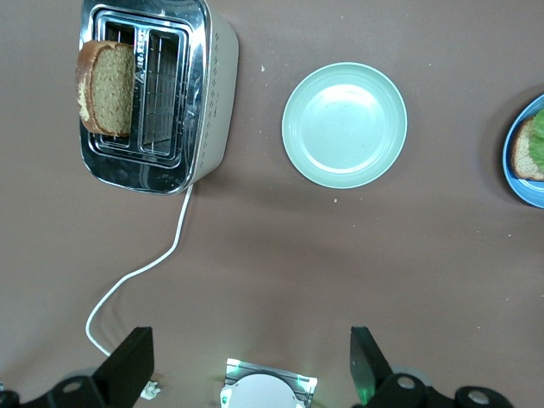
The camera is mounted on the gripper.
Guess how far the surface at (284, 312) is from the lens.
[A] 16.4 inches
[B] 26.4 inches
[C] 10.2 inches
=> B
What's the depth of the surface at (181, 52) in this frame?
[A] 14.8 inches
[B] 8.4 inches
=> A
Need the closer of the surface at (134, 349) and the surface at (192, 239) to the camera.
[A] the surface at (192, 239)
[B] the surface at (134, 349)
=> B
